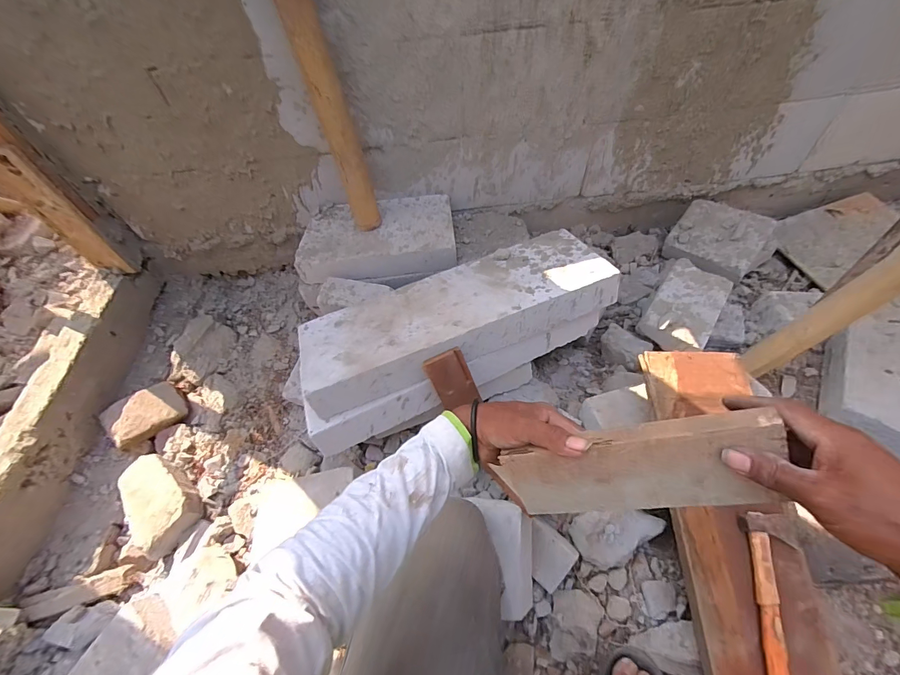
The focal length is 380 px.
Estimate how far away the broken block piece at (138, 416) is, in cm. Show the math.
Opposite edges: (107, 436), (182, 395)
Real span ~ 20.7 cm
Apparent span = sqrt((182 - 107)**2 + (436 - 395)**2) = 85 px
Distance = focal length * real span / apparent span = 380 * 20.7 / 85 = 92.5 cm
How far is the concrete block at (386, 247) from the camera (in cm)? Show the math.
Opposite edges: (295, 253), (454, 235)
Real span ~ 41.0 cm
Apparent span = sqrt((454 - 295)**2 + (253 - 235)**2) = 160 px
Distance = focal length * real span / apparent span = 380 * 41.0 / 160 = 97.4 cm
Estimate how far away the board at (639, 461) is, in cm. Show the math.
Opposite edges: (491, 469), (787, 442)
Real span ~ 27.5 cm
Apparent span = sqrt((787 - 491)**2 + (469 - 442)**2) = 297 px
Distance = focal length * real span / apparent span = 380 * 27.5 / 297 = 35.2 cm
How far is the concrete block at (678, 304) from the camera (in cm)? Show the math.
Opposite edges: (702, 270), (664, 350)
Real span ~ 19.5 cm
Apparent span = sqrt((702 - 664)**2 + (350 - 270)**2) = 89 px
Distance = focal length * real span / apparent span = 380 * 19.5 / 89 = 83.3 cm
